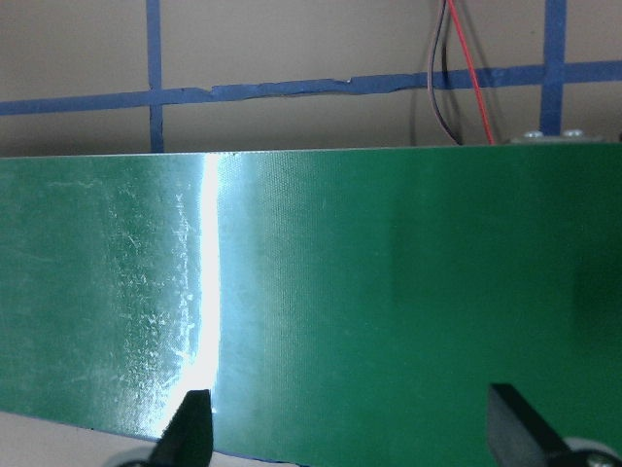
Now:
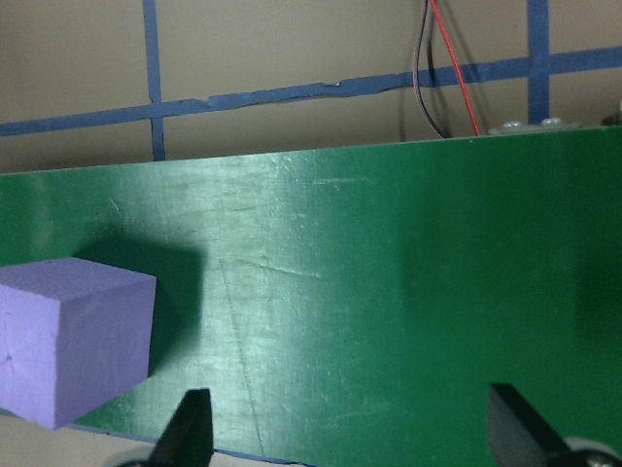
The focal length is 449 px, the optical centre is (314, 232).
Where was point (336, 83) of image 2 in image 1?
[347, 80]
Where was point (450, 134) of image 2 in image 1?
[462, 138]
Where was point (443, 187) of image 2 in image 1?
[461, 194]
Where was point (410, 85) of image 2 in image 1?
[423, 86]
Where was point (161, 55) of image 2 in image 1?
[163, 41]
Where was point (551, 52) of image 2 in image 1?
[566, 61]
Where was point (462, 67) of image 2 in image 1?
[476, 71]
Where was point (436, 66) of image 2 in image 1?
[450, 69]
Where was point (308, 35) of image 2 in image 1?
[319, 29]
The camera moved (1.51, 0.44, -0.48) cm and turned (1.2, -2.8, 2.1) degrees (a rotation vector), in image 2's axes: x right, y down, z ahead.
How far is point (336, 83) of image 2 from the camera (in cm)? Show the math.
Match in image 1: (347, 80)
Lens distortion: small
With the camera's turn undone = (347, 80) rotated by (-1.2, 2.8, -2.1) degrees = (363, 88)
Parallax in x = 363 - 336 = 27 px
Pixels from centre = 363 - 314 = 49 px
Depth = (focal length * move right - pixels from centre * move ahead) / parallax = (449 * 1.51 - 49 * (-0.48)) / 27 = (677.99 - (-23.52)) / 27 = 701.51 / 27 = 26.0 cm
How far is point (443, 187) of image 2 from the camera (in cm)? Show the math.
Match in image 1: (461, 194)
Lens distortion: small
With the camera's turn undone = (461, 194) rotated by (-1.2, 2.8, -2.1) degrees = (484, 197)
Parallax in x = 484 - 443 = 41 px
Pixels from centre = 484 - 314 = 170 px
Depth = (focal length * move right - pixels from centre * move ahead) / parallax = (449 * 1.51 - 170 * (-0.48)) / 41 = (677.99 - (-81.6)) / 41 = 759.59 / 41 = 18.5 cm
